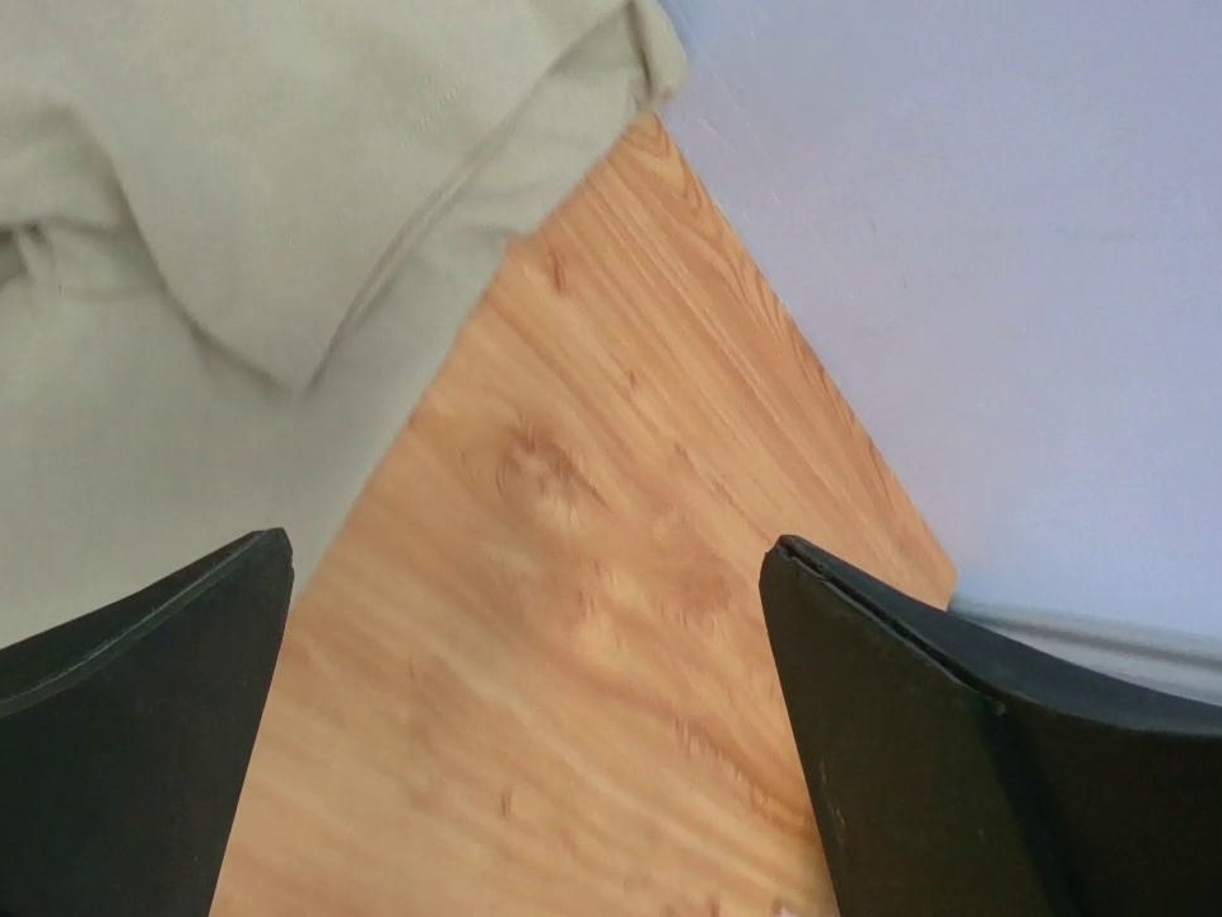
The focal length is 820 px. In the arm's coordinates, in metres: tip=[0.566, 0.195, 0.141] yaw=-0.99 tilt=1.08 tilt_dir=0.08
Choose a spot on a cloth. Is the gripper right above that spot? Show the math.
Cloth: pixel (121, 224)
Spot straight below the gripper: (261, 517)
Error right in the image ≈ -0.038 m
Error up in the image ≈ 0.077 m
Image right, in the arm's axes = (cos(yaw), sin(yaw)) = (cos(-0.99), sin(-0.99)) = (0.549, -0.836)
Image up, in the arm's axes = (-sin(yaw), cos(yaw)) = (0.836, 0.549)
Move = error right × image right + error up × image up = -0.038 × (0.549, -0.836) + 0.077 × (0.836, 0.549) = (0.044, 0.074) m
New position = tip + move = (0.566, 0.195) + (0.044, 0.074) = (0.610, 0.269) m
Distance to move = √(0.044² + 0.074²) = 0.086 m
Lined up (within 0.02 m)? 0.086 ≥ 0.02, so no
